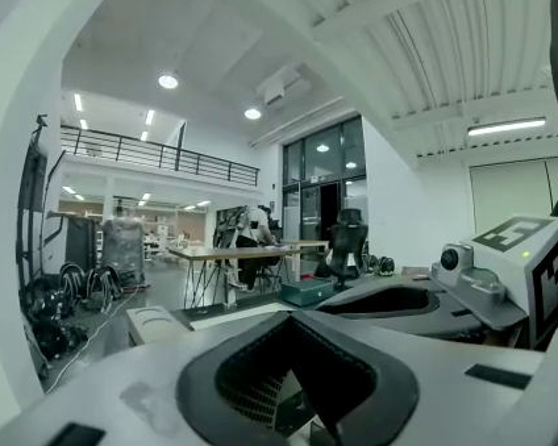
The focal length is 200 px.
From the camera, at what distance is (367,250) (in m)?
4.389

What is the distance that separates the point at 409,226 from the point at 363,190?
1.599 metres

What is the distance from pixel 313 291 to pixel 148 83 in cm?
682.0

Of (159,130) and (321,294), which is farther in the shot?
(159,130)

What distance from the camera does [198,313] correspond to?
2.386ft

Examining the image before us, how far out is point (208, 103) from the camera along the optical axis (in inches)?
223.95

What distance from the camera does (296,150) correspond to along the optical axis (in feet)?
21.457

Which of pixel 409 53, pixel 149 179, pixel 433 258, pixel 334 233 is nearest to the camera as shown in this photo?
pixel 409 53

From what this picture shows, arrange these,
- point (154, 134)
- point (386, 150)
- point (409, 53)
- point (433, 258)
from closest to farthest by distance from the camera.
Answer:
1. point (409, 53)
2. point (433, 258)
3. point (386, 150)
4. point (154, 134)

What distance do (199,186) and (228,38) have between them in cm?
419.8

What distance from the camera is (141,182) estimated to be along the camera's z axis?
5068 millimetres

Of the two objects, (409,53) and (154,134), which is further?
(154,134)

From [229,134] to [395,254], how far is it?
6.547m

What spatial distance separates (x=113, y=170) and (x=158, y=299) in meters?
4.402

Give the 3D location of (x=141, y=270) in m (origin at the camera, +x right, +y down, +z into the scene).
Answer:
(-2.019, 0.713, 2.548)

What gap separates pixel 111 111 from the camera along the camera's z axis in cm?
447.5

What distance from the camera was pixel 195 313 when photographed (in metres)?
0.727

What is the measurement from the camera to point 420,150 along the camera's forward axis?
3235 mm

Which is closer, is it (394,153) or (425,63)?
(425,63)

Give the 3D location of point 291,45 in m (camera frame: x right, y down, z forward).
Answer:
(0.091, -1.365, 1.191)

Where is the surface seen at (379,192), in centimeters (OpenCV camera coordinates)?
(230.3, -68.2, 418.3)

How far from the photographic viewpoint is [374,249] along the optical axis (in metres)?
4.277

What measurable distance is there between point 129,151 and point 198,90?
2.761 m
